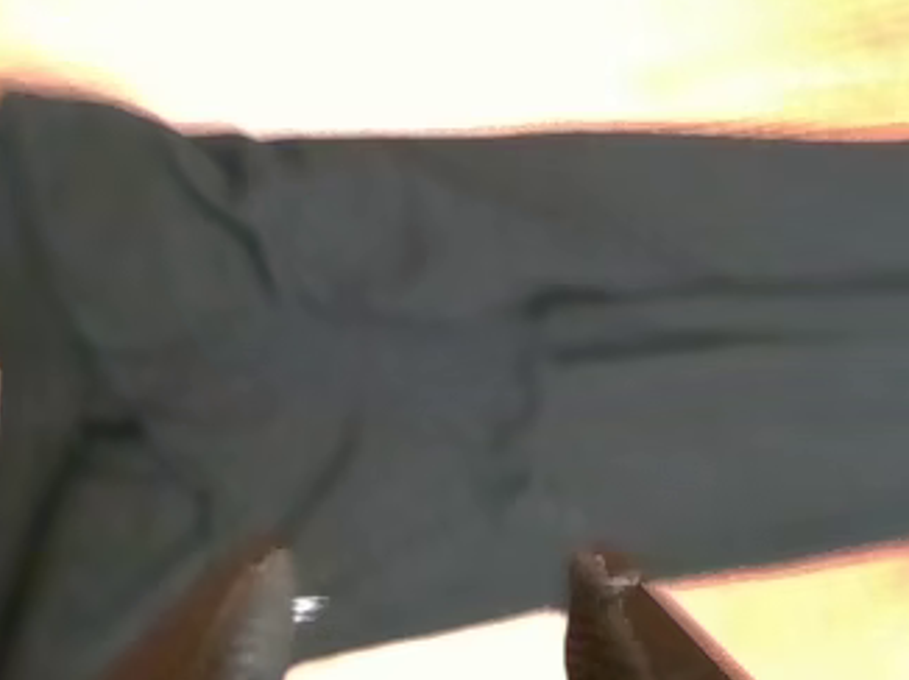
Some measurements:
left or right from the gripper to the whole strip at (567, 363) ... Right
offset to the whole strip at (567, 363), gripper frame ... Right by 6.3 cm, down by 15.6 cm and forward by 28.0 cm
